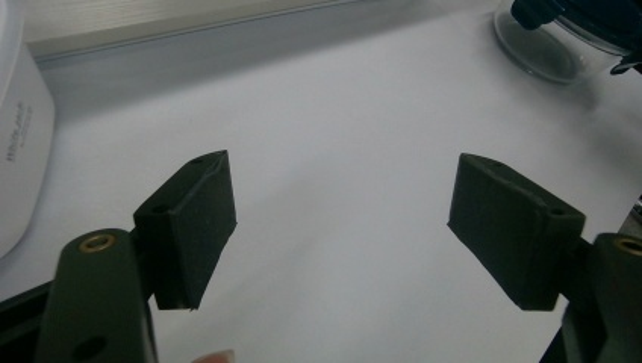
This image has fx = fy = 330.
Could you estimate how far point column 433, row 277 is from the camera (cm)?
Answer:
19.3
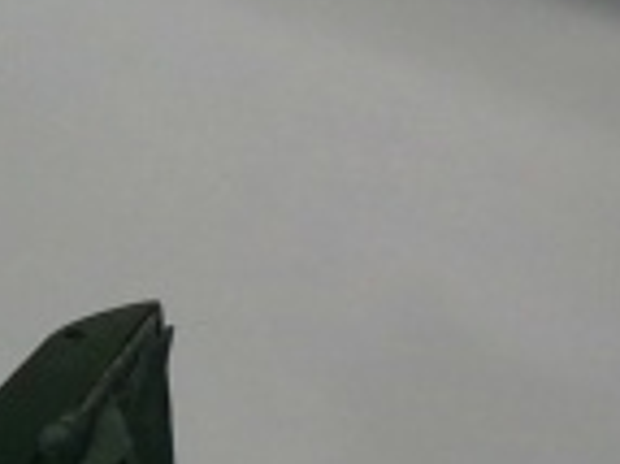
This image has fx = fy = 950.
Could you estimate how far point column 470, row 327 is from the camera (cm)?
Answer:
19.5
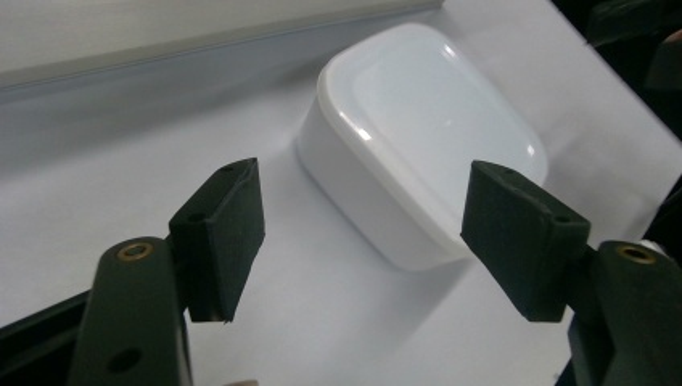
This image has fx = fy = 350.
Could you estimate how far point column 39, row 262 is from the camera (cm)?
Answer:
14.5
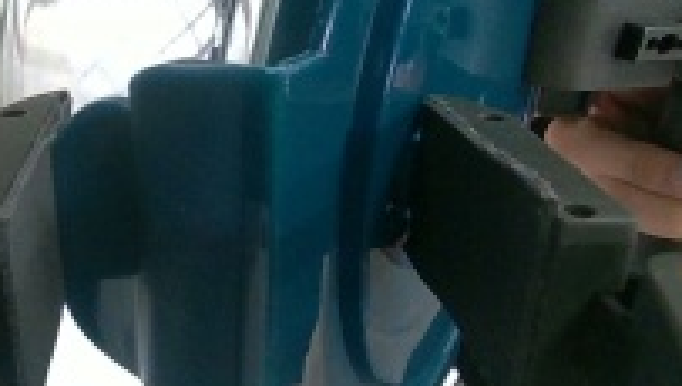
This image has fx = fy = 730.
Could you estimate how far point column 404, row 354 is from the camera (cm)?
Answer:
15.1
